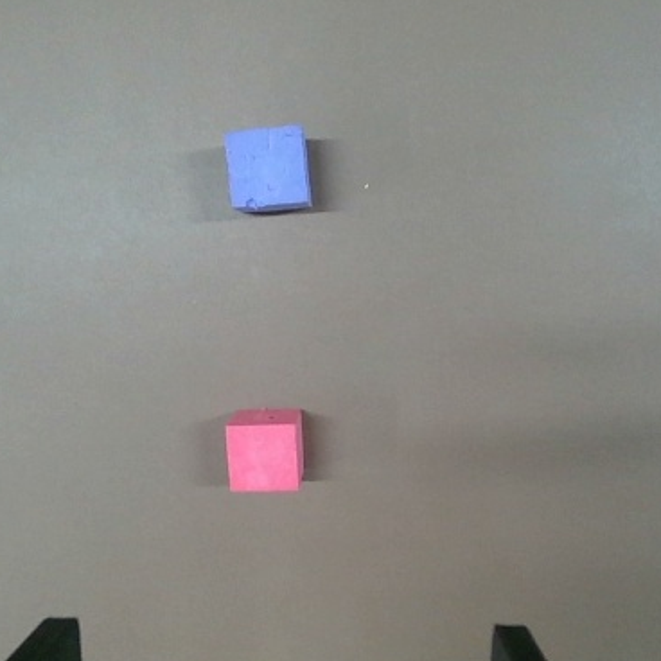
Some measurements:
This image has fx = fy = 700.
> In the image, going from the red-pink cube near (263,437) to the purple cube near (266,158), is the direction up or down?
up
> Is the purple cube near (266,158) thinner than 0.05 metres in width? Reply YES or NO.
NO
